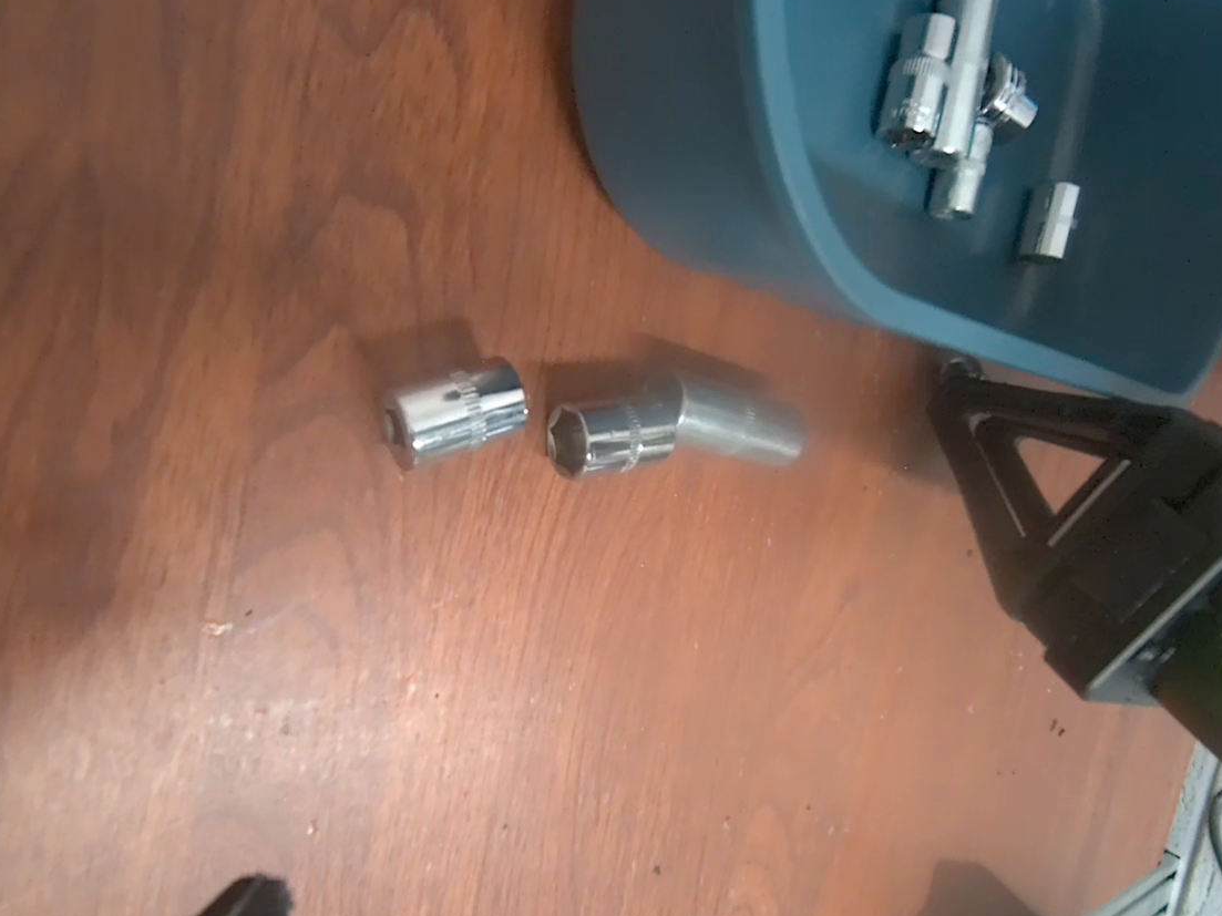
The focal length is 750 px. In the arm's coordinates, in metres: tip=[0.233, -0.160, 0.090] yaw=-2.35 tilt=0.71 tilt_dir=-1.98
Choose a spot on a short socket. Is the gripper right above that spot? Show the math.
Short socket: pixel (443, 417)
Going straight down, the gripper lands at: (381, 645)
Error right in the image: about 0.009 m
Error up in the image: about 0.047 m
Image right, in the arm's axes = (cos(yaw), sin(yaw)) = (cos(-2.35), sin(-2.35)) = (-0.703, -0.711)
Image up, in the arm's axes = (-sin(yaw), cos(yaw)) = (0.711, -0.703)
Move = error right * image right + error up * image up = 0.009 * (-0.703, -0.711) + 0.047 * (0.711, -0.703) = (0.027, -0.039) m
Target = tip + move = (0.233, -0.160) + (0.027, -0.039) = (0.260, -0.199) m
Distance to move = sqrt(0.027^2 + (-0.039)^2) = 0.047 m
Lined up (within 0.02 m)? 0.047 >= 0.02, so no
